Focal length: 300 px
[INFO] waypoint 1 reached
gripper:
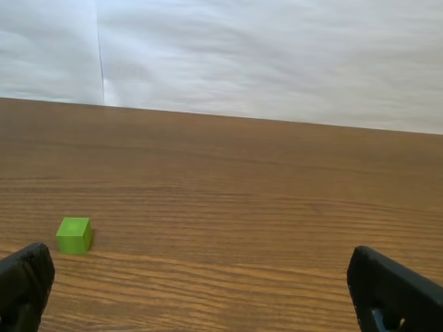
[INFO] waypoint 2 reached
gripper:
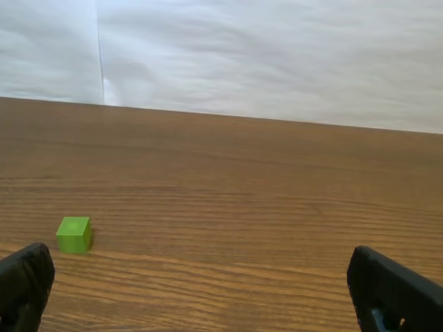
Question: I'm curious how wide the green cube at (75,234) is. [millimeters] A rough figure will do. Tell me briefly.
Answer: Width-wise, the green cube at (75,234) comes in at 33 mm.

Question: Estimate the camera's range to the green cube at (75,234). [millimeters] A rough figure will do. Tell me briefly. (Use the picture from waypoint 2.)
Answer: The camera sees the green cube at (75,234) at a depth of 299 mm.

